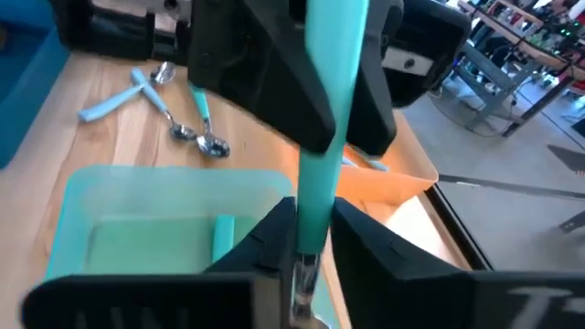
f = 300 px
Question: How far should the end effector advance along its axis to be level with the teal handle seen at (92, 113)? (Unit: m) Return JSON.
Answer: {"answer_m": 0.242}

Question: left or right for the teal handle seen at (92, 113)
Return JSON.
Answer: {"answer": "left"}

